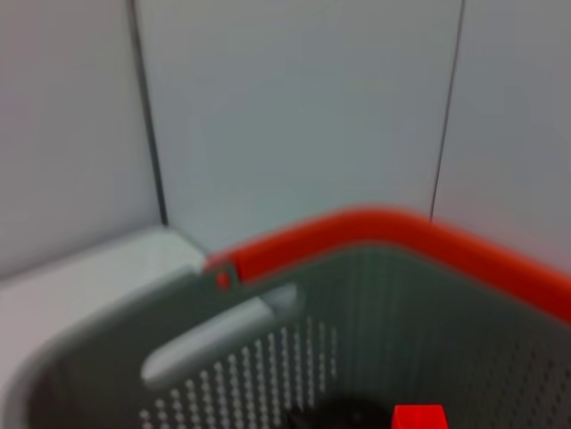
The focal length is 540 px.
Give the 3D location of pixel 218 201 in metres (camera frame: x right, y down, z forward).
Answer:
(-0.080, -0.018, 0.595)

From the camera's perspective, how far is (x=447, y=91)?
33.6cm

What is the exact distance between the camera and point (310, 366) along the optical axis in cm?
37.3

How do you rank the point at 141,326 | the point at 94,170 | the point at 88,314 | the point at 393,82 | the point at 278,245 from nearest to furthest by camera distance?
the point at 141,326
the point at 278,245
the point at 393,82
the point at 88,314
the point at 94,170

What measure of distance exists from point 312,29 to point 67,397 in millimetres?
301

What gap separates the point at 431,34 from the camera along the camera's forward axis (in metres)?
0.334

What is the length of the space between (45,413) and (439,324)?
0.735 ft

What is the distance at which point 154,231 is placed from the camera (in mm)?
673

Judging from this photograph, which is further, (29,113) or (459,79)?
(29,113)

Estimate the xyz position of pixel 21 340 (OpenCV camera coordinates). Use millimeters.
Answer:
(-249, 113, 507)

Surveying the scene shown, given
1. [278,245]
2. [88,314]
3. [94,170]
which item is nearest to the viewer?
[278,245]

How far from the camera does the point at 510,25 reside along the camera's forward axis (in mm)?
291

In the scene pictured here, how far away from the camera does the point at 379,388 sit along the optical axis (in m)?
0.390

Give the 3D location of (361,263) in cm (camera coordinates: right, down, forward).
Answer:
(4.5, 2.9, 34.4)

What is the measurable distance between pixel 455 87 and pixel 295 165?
0.169m

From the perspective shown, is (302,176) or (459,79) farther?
(302,176)

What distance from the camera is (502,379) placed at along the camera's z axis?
1.035 ft

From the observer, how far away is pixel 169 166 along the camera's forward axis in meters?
0.651

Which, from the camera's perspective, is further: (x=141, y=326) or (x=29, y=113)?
(x=29, y=113)

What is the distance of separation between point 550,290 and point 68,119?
0.504 m

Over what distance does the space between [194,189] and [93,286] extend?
15.1 centimetres

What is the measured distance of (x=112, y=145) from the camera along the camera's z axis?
0.631 metres

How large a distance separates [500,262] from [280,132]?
0.237m
